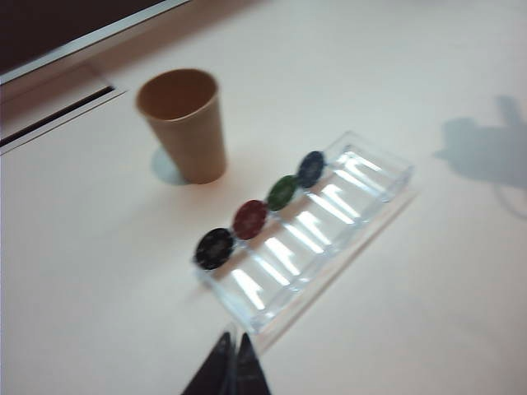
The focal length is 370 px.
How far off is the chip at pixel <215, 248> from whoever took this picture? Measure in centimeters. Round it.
30 centimeters
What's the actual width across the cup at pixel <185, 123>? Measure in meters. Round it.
0.06 meters
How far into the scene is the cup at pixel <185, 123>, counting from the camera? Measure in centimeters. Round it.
31 centimeters
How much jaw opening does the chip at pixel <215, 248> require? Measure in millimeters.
37 millimeters
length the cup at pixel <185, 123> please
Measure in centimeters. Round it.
11 centimeters
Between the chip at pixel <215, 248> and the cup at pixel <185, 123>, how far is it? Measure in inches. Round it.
4 inches
